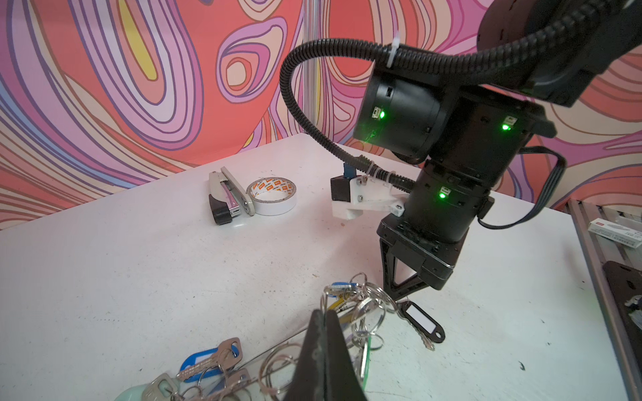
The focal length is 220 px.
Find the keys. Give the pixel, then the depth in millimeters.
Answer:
(422, 319), 247 millimeters

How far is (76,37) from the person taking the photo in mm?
364

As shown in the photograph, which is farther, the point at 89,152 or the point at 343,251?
the point at 89,152

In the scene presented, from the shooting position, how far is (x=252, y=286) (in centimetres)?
27.2

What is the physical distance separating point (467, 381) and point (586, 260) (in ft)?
0.987

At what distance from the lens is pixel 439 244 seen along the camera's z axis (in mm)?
191

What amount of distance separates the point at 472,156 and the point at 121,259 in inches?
16.35

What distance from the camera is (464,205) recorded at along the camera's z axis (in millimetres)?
180

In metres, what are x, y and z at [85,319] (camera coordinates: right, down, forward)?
(-0.247, 0.119, 0.233)

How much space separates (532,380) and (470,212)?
0.163m

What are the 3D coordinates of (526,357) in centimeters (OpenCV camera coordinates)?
(19.9, 14.8, 22.1)

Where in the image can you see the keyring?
[368,309]

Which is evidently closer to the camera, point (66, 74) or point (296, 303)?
point (296, 303)

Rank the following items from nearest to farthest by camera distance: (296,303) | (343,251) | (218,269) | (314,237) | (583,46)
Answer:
(583,46), (296,303), (218,269), (343,251), (314,237)

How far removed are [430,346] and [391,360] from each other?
0.044m

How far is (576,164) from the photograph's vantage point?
0.456m

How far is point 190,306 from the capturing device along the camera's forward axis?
249 millimetres

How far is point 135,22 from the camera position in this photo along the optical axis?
0.412 m

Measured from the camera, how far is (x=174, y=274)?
0.283 meters
